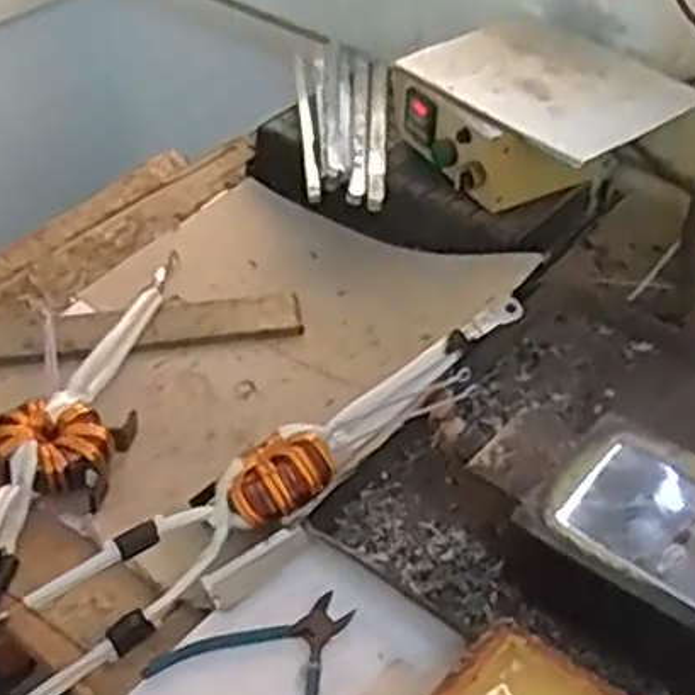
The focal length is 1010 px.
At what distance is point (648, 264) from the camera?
1.07 metres

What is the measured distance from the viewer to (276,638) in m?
0.70

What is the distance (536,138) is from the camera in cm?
98.2

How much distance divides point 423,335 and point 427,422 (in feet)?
0.46

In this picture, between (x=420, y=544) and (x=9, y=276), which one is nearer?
(x=420, y=544)

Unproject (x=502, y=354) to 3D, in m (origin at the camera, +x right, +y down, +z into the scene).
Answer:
(0.143, 0.007, 0.935)

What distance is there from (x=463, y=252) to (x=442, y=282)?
0.152 ft

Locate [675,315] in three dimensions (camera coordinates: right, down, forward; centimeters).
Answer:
(32.8, -3.2, 101.1)

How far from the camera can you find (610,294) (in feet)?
3.36

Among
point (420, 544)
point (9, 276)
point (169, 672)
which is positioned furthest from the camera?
point (9, 276)

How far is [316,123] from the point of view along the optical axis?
1.13 metres

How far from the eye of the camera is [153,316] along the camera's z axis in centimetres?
97.7

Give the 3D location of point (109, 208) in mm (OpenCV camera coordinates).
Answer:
(-261, -152, 1114)

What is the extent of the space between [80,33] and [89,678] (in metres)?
1.13

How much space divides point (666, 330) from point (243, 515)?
47.7 centimetres

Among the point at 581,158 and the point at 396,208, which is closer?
the point at 581,158

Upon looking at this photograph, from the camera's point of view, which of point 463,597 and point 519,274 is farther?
point 519,274

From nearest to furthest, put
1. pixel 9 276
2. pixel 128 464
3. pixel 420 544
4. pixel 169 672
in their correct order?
pixel 169 672
pixel 420 544
pixel 128 464
pixel 9 276

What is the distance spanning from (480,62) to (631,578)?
2.040 ft

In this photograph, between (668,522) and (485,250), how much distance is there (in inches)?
16.11

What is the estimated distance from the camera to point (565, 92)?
3.413 feet

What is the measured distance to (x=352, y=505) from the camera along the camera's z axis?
31.18 inches

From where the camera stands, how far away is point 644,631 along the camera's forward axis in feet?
2.29
